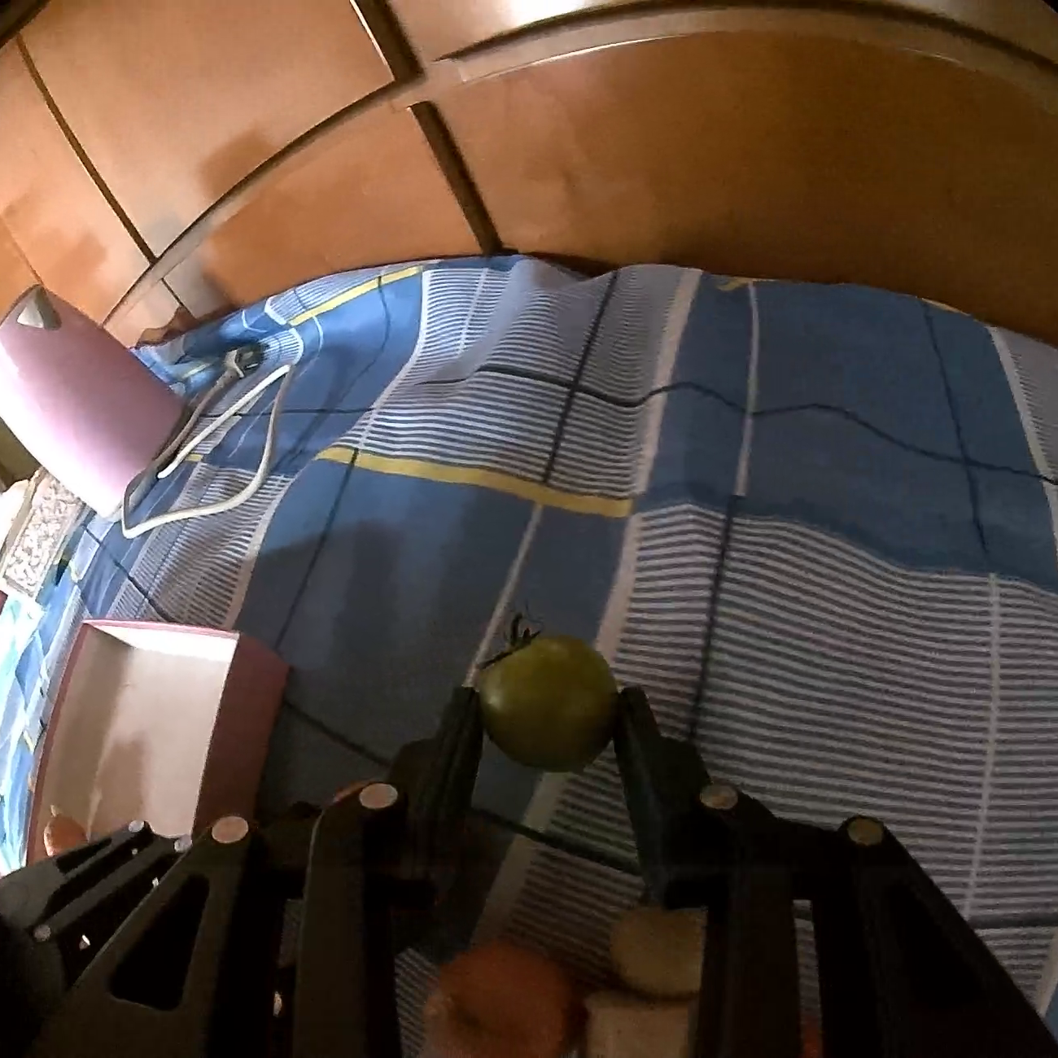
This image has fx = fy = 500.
Does the green tomato at pixel (548, 713) fit in 5.2 cm of space side to side? Return a boolean. -> True
the depth at the green tomato at pixel (548, 713)? Reply in plain English. -> Roughly 10.6 cm.
Guess how far the blue checked bedsheet at pixel (843, 505) is from the lens. Reply in plain English. -> 13.6 cm, roughly.
